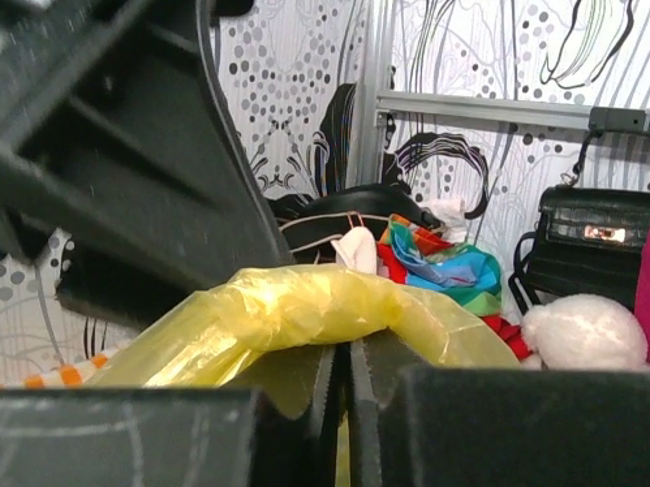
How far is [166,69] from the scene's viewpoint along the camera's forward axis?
15.6cm

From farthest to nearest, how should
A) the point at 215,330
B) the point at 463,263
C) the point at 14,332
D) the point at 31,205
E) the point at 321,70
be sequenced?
the point at 321,70, the point at 463,263, the point at 14,332, the point at 31,205, the point at 215,330

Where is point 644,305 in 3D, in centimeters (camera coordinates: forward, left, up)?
(54.2, -35.1, -6.8)

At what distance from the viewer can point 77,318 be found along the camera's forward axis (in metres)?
0.642

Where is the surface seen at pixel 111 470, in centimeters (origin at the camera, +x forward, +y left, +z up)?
(3.0, 1.3, -1.4)

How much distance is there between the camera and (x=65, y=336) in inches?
25.08

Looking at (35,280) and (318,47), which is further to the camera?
(318,47)

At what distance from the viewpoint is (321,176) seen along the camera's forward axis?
0.877m

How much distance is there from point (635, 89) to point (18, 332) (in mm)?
792

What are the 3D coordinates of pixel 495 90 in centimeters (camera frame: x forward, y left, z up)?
(72.8, -25.0, 22.4)

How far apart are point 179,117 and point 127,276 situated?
0.052 meters

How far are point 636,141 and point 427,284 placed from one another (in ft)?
1.014

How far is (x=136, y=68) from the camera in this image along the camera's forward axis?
152mm

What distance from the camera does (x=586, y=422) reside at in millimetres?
31

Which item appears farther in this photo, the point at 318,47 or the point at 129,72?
the point at 318,47

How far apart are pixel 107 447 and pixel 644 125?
0.669 metres

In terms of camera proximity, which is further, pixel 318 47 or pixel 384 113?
pixel 384 113

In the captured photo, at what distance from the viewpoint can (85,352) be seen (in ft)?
2.168

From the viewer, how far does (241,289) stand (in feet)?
0.307

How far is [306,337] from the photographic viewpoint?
0.092 metres

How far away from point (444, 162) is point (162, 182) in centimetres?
71.7

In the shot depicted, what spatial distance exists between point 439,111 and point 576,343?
40.5cm

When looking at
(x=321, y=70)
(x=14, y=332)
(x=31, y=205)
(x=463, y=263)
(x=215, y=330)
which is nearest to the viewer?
(x=215, y=330)
